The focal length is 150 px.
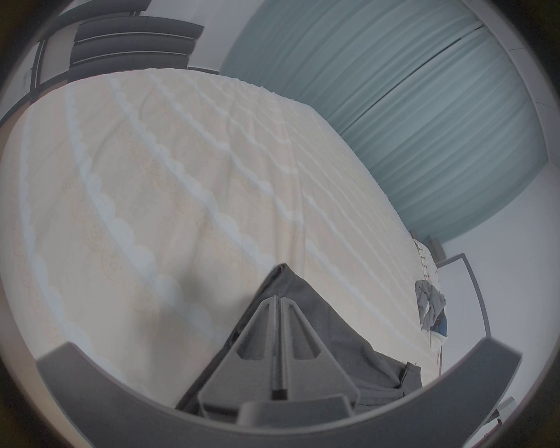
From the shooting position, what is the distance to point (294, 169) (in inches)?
10.01

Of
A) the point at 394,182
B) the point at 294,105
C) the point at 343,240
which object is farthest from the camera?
the point at 394,182

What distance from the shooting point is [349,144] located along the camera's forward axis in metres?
1.23

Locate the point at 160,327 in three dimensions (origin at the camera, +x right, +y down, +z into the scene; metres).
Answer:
(-0.080, 0.070, 0.072)

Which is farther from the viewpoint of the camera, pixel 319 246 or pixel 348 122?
pixel 348 122

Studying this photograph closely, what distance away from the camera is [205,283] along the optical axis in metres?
0.11

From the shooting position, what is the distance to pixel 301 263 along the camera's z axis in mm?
171

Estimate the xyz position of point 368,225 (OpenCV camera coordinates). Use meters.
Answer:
(0.254, 0.003, 0.394)

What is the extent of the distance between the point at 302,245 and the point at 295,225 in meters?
0.03

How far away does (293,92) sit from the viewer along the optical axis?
1.19 meters

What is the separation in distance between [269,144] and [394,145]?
142.0 centimetres

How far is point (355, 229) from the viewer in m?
0.32

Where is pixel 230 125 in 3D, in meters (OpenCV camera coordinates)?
(-0.083, -0.169, 0.223)

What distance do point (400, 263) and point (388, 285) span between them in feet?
0.83

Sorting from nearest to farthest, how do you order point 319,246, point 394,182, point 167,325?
1. point 167,325
2. point 319,246
3. point 394,182

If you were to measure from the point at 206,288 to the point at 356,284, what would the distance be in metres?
0.23

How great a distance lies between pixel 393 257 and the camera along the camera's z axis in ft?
1.43

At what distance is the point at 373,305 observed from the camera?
0.771 feet

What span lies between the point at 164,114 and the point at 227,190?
0.16 m

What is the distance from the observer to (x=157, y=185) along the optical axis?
0.371ft

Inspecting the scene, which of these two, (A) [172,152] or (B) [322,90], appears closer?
(A) [172,152]

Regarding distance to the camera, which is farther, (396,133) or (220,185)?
(396,133)

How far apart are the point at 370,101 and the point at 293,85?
0.74m
